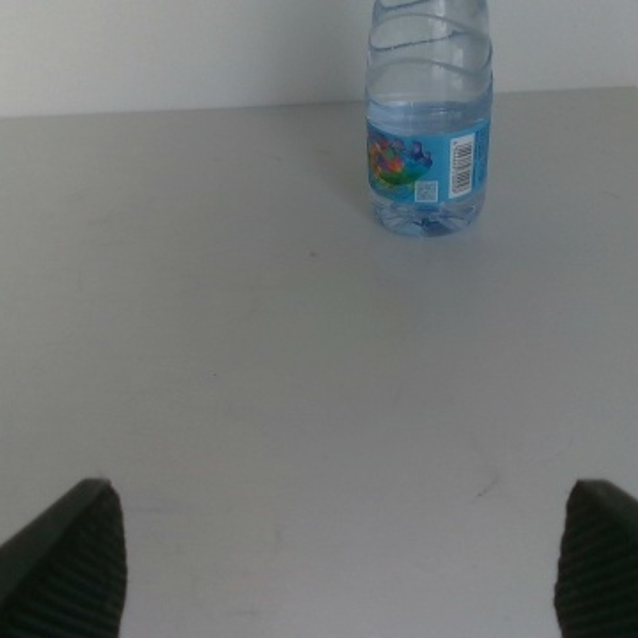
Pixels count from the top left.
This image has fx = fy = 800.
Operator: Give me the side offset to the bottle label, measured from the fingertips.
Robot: right 6 cm
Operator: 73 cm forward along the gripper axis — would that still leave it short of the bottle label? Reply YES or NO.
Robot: NO
